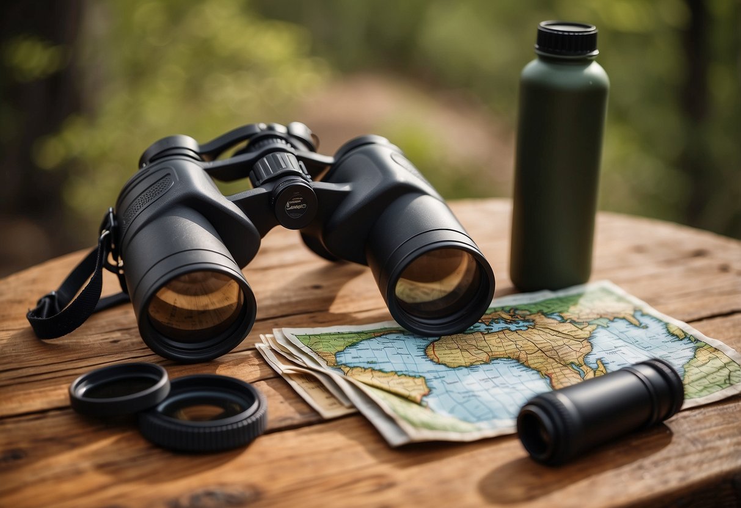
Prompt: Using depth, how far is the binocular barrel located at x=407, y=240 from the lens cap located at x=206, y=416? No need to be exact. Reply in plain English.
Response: I'd say 143 millimetres.

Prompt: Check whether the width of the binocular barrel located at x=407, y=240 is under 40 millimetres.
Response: No.

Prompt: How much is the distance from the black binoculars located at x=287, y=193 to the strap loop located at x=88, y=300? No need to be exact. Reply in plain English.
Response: About 120 millimetres.

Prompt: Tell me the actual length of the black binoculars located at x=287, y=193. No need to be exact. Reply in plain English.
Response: Around 190 millimetres, longest side.

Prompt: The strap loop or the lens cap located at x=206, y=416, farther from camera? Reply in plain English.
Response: The farther one is the strap loop.

